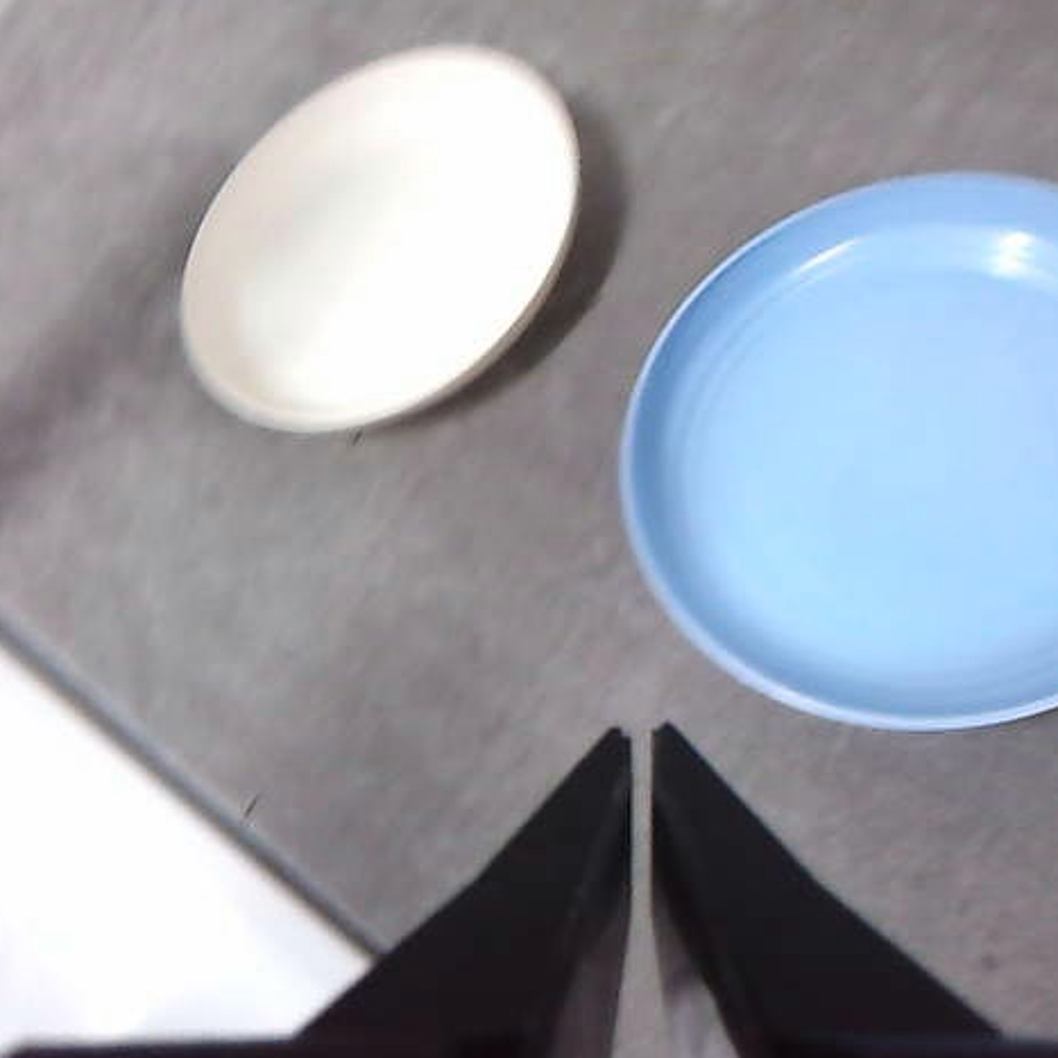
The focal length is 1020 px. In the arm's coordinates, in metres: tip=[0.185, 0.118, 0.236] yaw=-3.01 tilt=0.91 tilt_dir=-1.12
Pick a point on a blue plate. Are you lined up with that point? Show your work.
Blue plate: pixel (948, 449)
Going straight down, the gripper lands at: (906, 932)
Error right in the picture ≈ 0.033 m
Error up in the picture ≈ 0.153 m
Picture right, in the arm's axes = (cos(yaw), sin(yaw)) = (cos(-3.01), sin(-3.01)) = (-0.991, -0.131)
Picture up, in the arm's axes = (-sin(yaw), cos(yaw)) = (0.131, -0.991)
Move = error right × picture right + error up × picture up = 0.033 × (-0.991, -0.131) + 0.153 × (0.131, -0.991) = (-0.013, -0.156) m
Target = tip + move = (0.185, 0.118) + (-0.013, -0.156) = (0.172, -0.038) m
Distance to move = √((-0.013)² + (-0.156)²) = 0.157 m
Lined up (within 0.02 m)? 0.157 ≥ 0.02, so no
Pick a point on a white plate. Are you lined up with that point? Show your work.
White plate: pixel (381, 234)
Going straight down, the gripper lands at: (906, 932)
Error right in the picture ≈ -0.204 m
Error up in the picture ≈ 0.309 m
Picture right, in the arm's axes = (cos(yaw), sin(yaw)) = (cos(-3.01), sin(-3.01)) = (-0.991, -0.131)
Picture up, in the arm's axes = (-sin(yaw), cos(yaw)) = (0.131, -0.991)
Move = error right × picture right + error up × picture up = -0.204 × (-0.991, -0.131) + 0.309 × (0.131, -0.991) = (0.243, -0.279) m
Target = tip + move = (0.185, 0.118) + (0.243, -0.279) = (0.428, -0.161) m
Distance to move = √(0.243² + (-0.279)²) = 0.370 m
Lined up (within 0.02 m)? 0.370 ≥ 0.02, so no
